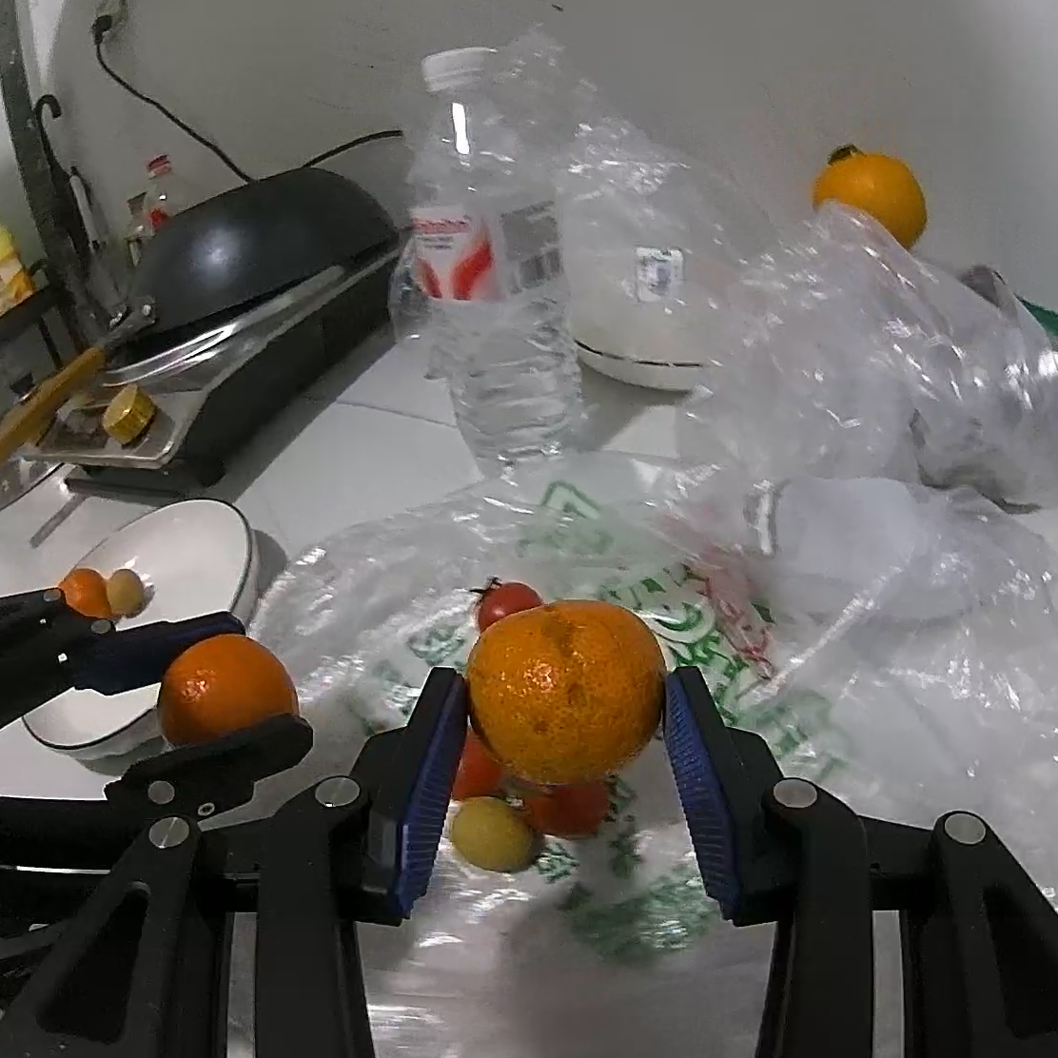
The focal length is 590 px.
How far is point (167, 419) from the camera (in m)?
0.320
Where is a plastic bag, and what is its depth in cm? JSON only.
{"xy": [865, 362], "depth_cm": 17.3}
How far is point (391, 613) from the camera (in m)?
0.244
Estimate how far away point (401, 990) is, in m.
0.137
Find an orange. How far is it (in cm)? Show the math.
Pixel: (563, 684)
Endpoints: (469, 702), (662, 682)
Size in the image = √((662 - 469)² + (702 - 682)²) = 194 px
Physical size ≈ 3.9 cm
Distance from the camera = focal length × physical size / size in the image = 590 × 3.9 / 194 = 11.9 cm
